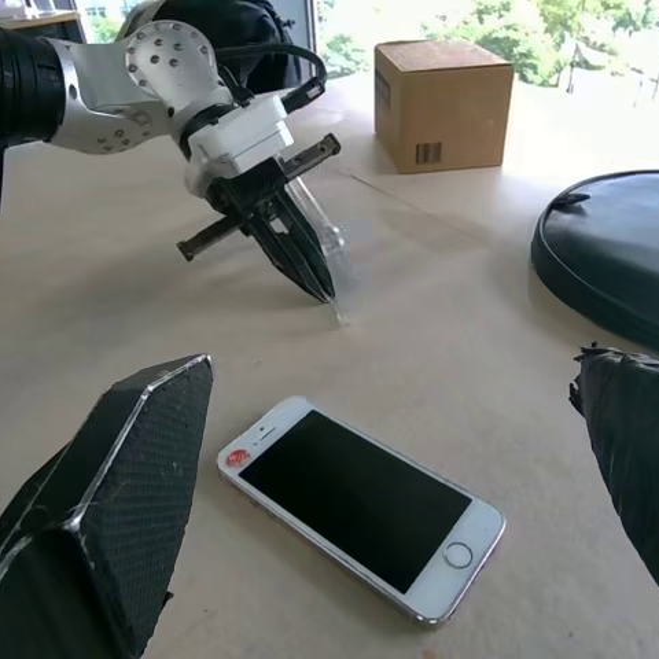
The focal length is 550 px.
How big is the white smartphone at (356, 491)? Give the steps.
Real span ≈ 11.6 cm
Edges: (260, 421), (474, 577)
Span in pixels = √((474 − 260)² + (577 − 421)²) = 265 px
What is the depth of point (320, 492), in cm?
22.9
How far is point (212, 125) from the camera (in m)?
0.288
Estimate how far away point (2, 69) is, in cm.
28.6
